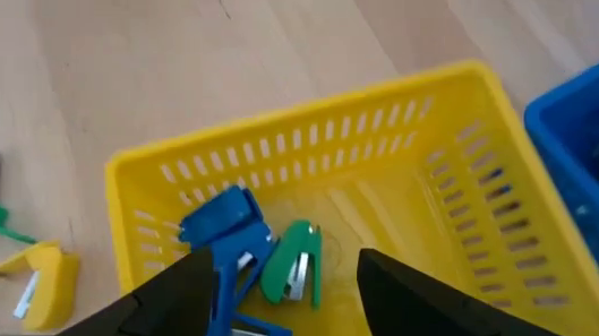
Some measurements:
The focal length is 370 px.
Dragging the blue basket @ (572, 117) to the right in the image: toward the centre or away from the centre? Answer: away from the centre
With columns numbered from the left edge, is the column shift that would bring the yellow basket @ (399, 162) to the centre negative or positive? Answer: negative
